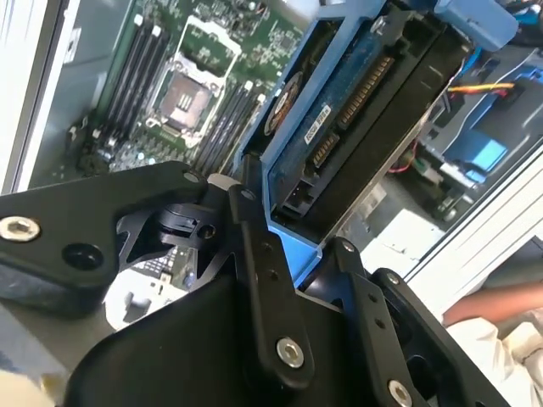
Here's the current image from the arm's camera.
**The spot at pixel (253, 42): more than 19 centimetres from the lens or not?**
Yes

**What's the depth of the spot at pixel (195, 130) in this frame?**
Its depth is about 43.4 centimetres.

**From this vantage point, how far off is the spot at pixel (480, 201)?**
33.9 centimetres, roughly.

**please estimate depth for the spot at pixel (505, 22)**
I'd estimate 9.6 centimetres.

**distance from camera to the spot at pixel (388, 248)?**
About 36.1 centimetres from the camera.

